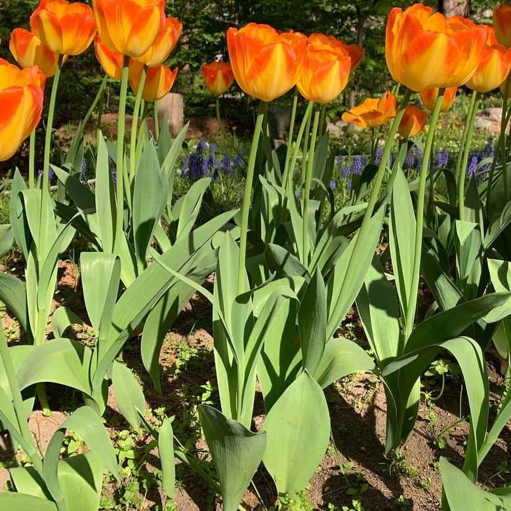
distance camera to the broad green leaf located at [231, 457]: 27.8 inches.
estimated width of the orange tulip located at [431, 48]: 2.9 inches.
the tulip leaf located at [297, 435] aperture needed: 2.1 inches.
